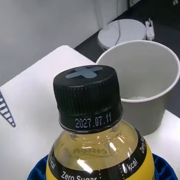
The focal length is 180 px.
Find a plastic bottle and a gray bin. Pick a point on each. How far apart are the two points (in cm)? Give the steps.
Plastic bottle: at (98, 165), depth: about 10.0 cm
Gray bin: at (144, 80), depth: about 59.5 cm
Difference in the image plane: about 16.9 cm
Depth difference = 59.5 - 10.0 = 49.5 cm
Distance = sqrt(difference in the image plane^2 + depth difference^2) = sqrt(16.9^2 + 49.5^2) = 52.3 cm
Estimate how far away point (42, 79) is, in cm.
81.3
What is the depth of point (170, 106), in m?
1.400
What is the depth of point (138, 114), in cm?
43.1
